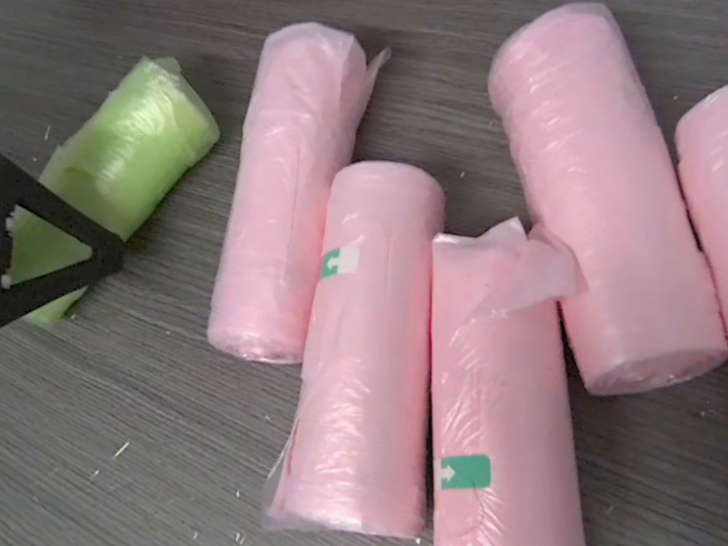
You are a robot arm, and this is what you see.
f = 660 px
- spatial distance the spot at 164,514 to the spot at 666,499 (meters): 0.212
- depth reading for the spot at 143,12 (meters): 0.424
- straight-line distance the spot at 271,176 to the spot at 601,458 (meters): 0.170
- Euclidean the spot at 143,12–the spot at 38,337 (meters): 0.197
